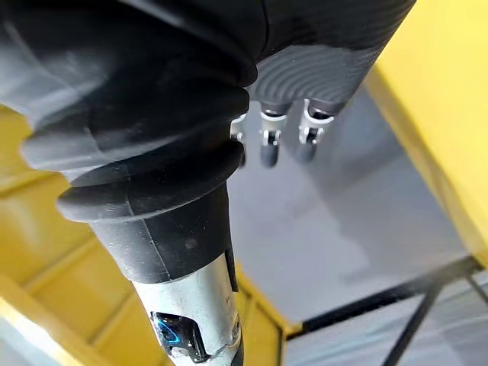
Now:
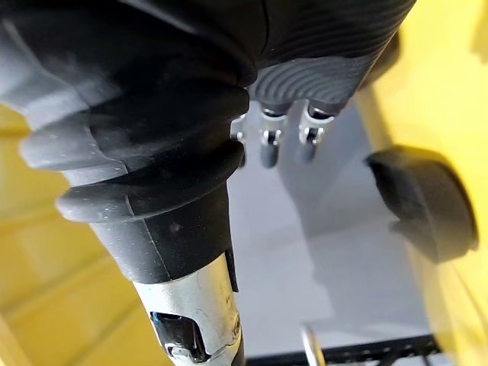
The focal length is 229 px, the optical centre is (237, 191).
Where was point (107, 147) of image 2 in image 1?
on the gripper
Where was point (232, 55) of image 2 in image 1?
on the gripper
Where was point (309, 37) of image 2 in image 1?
on the gripper
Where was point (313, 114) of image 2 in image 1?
on the gripper
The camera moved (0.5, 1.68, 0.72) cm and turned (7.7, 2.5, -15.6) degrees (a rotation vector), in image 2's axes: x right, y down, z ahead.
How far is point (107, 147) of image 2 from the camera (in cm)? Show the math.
Match in image 1: it moves with the camera, so can't triangulate
Estimated depth ≈ 5.3 cm
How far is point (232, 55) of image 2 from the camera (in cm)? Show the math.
Match in image 1: it moves with the camera, so can't triangulate
Estimated depth ≈ 5.8 cm
